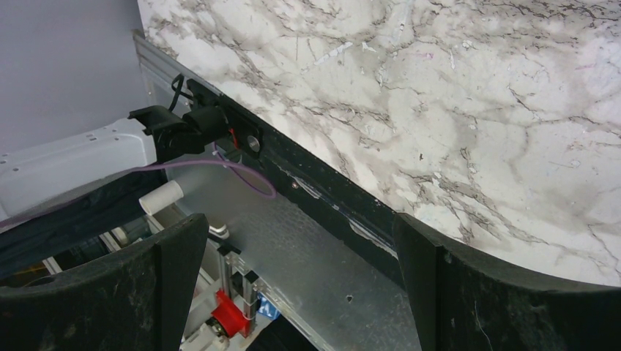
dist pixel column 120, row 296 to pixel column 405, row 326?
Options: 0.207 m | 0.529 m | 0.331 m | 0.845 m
0.529 m
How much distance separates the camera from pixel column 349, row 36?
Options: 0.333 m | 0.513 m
0.333 m
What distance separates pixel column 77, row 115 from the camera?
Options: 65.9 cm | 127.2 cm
65.9 cm
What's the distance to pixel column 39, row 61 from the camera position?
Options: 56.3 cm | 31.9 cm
56.3 cm
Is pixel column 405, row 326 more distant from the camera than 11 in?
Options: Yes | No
Yes
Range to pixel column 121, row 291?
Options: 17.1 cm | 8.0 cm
8.0 cm
